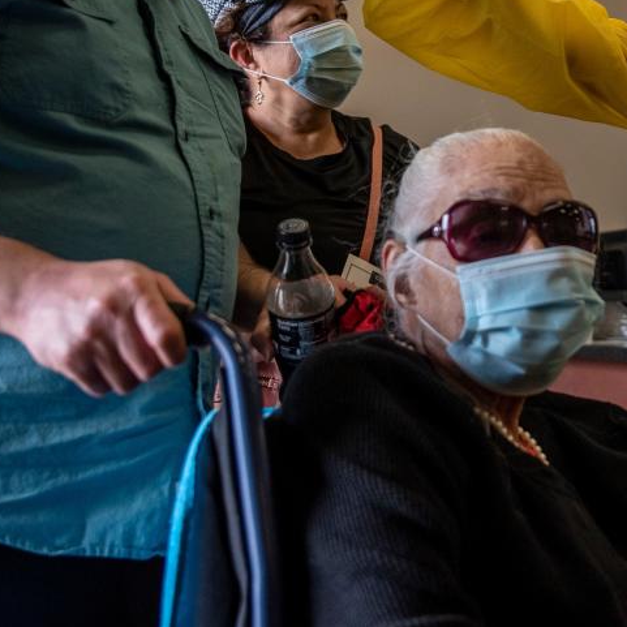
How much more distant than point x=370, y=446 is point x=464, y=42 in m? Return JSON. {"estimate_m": 0.507}
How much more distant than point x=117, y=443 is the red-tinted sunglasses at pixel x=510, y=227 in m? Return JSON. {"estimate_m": 0.176}
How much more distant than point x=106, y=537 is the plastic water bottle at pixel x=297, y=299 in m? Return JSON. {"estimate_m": 0.343}
